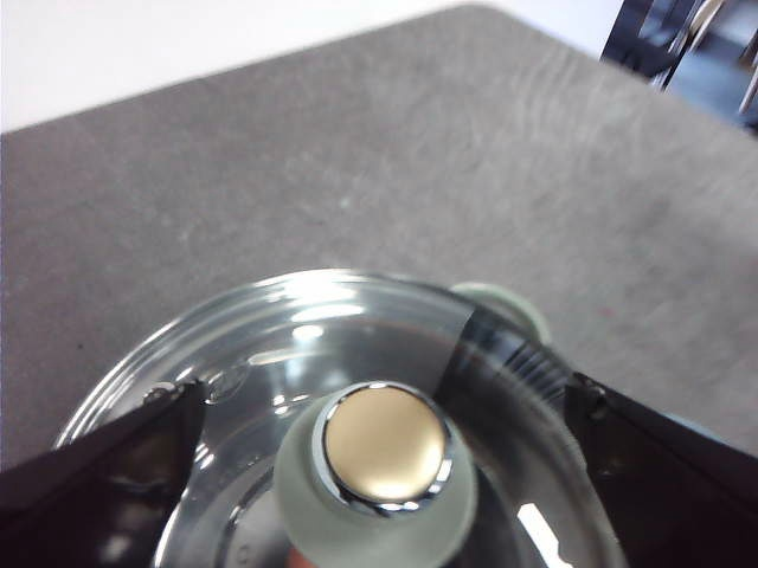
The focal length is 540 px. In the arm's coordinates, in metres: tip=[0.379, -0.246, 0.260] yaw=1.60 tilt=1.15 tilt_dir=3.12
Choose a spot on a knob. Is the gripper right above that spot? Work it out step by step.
Knob: at (381, 444)
Spot straight below the gripper: (372, 479)
Offset right in the image ≈ 0.002 m
Offset up in the image ≈ 0.012 m
Image right, in the arm's axes = (cos(yaw), sin(yaw)) = (cos(1.60), sin(1.60)) = (-0.029, 1.000)
Image up, in the arm's axes = (-sin(yaw), cos(yaw)) = (-1.000, -0.029)
Move = offset right * image right + offset up * image up = 0.002 * (-0.029, 1.000) + 0.012 * (-1.000, -0.029) = (-0.012, 0.002) m
Target = tip + move = (0.379, -0.246) + (-0.012, 0.002) = (0.367, -0.244) m
Length of the move = sqrt((-0.012)^2 + 0.002^2) = 0.012 m
Lined up (within 0.02 m)? 0.012 < 0.02, so yes
